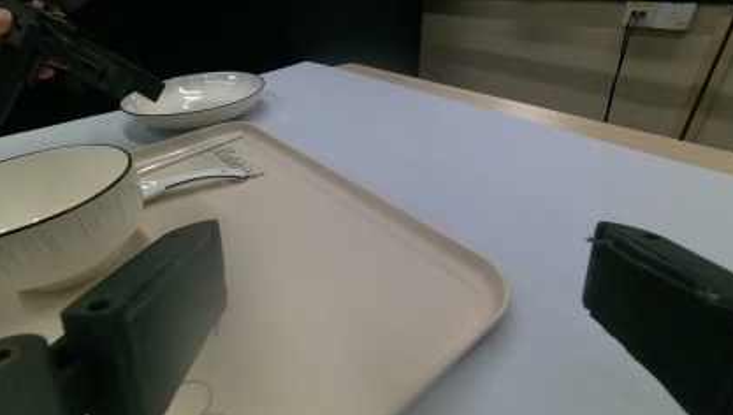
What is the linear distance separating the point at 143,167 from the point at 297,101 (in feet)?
0.74

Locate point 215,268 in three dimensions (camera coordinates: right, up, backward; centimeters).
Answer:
(-3.3, -1.3, -8.2)

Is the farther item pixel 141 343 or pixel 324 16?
pixel 324 16

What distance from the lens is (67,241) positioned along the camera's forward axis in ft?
0.70

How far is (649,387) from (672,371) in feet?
0.46

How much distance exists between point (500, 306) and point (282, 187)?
8.25 inches

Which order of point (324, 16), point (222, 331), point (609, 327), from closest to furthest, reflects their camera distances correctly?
point (609, 327) → point (222, 331) → point (324, 16)

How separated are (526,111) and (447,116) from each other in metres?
0.13

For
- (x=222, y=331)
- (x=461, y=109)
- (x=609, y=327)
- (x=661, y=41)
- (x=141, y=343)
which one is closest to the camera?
(x=141, y=343)

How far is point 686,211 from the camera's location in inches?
10.99

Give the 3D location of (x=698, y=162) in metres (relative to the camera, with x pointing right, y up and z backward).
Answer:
(0.330, 0.045, -0.375)

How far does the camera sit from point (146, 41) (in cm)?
80.2

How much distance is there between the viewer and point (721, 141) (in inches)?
46.62

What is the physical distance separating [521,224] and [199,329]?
9.90 inches

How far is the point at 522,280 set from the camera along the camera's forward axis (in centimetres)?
23.5

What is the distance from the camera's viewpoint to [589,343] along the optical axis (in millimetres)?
196

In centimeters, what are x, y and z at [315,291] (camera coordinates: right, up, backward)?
(-3.1, -5.1, -23.4)

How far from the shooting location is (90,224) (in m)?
0.22

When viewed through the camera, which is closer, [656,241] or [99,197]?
[656,241]

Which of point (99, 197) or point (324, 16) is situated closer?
point (99, 197)

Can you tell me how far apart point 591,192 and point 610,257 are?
26.1 cm

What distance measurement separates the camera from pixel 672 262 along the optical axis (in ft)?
0.23

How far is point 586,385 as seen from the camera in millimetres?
178
